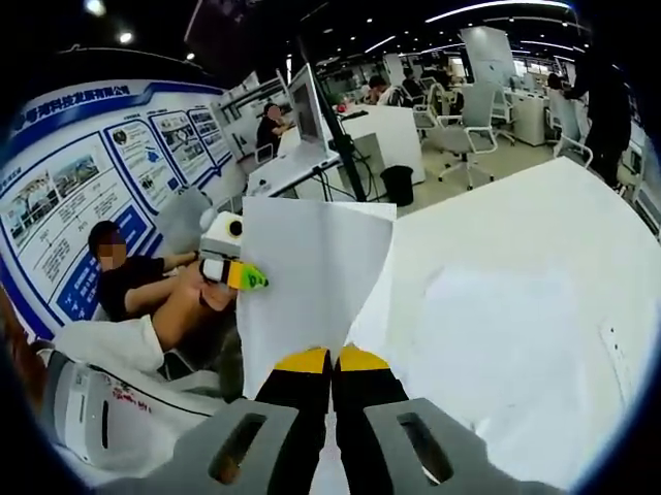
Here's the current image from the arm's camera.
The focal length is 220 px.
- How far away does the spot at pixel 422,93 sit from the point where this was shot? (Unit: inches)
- roughly 110.4 inches
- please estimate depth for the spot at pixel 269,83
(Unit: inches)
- roughly 123.0 inches
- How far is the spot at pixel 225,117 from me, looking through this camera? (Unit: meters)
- roughly 3.375 meters
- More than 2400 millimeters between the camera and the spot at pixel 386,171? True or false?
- false
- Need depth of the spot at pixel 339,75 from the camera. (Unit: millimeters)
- roughly 3821 millimeters
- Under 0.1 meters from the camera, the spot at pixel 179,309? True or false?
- false
